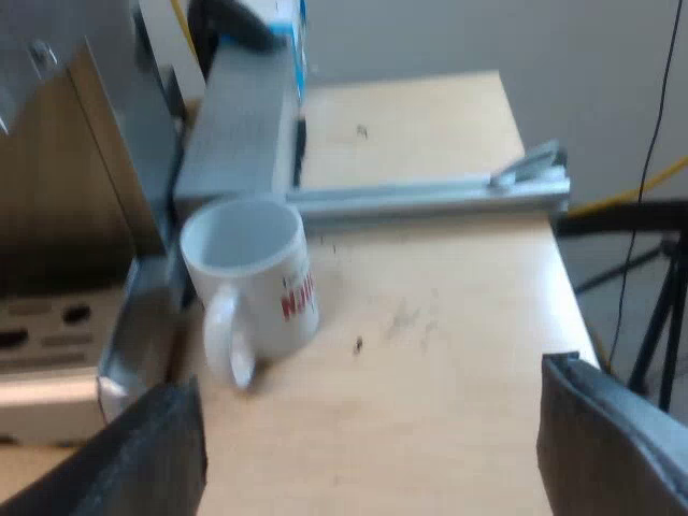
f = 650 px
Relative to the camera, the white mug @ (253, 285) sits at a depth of 16.1 inches.
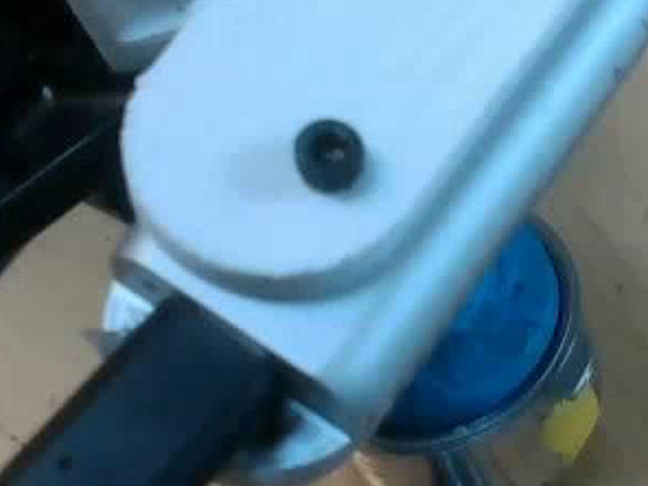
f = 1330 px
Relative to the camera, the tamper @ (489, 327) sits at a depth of 9.5 inches.
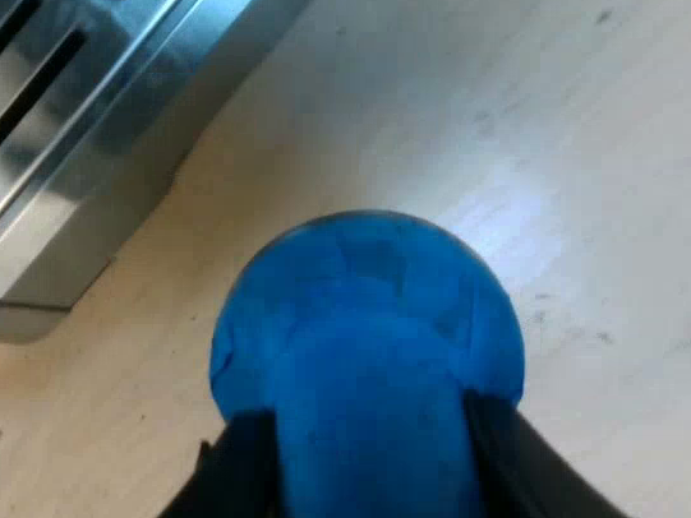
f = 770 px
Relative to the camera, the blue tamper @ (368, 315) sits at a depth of 4.3 inches.
